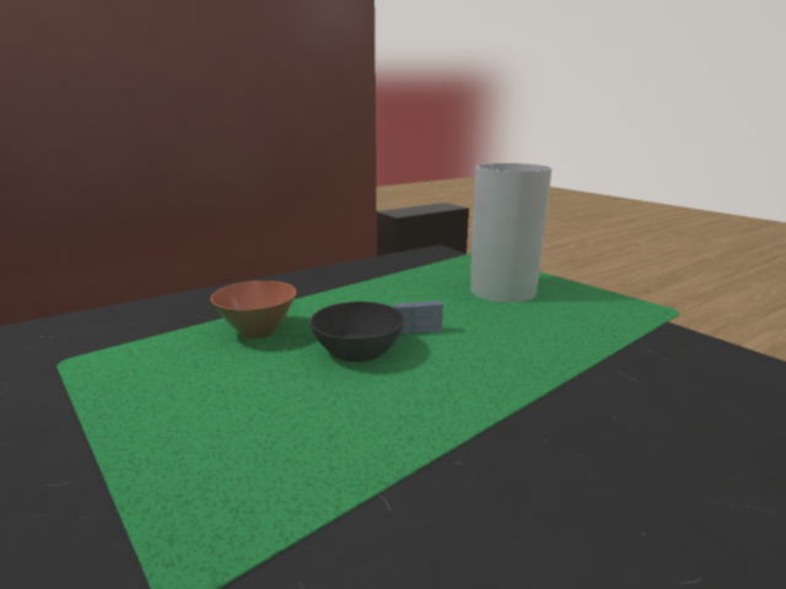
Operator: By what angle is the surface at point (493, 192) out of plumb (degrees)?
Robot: 0 deg
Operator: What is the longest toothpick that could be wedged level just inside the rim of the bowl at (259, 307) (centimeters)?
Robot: 9 cm
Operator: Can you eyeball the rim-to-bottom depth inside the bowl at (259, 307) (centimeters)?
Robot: 4 cm
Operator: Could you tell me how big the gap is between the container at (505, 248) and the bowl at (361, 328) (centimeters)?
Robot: 16 cm
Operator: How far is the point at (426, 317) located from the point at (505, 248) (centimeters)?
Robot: 15 cm
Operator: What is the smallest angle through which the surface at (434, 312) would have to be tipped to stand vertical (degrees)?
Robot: 1 deg
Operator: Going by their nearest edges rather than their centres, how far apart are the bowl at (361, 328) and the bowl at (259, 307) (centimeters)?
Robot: 3 cm
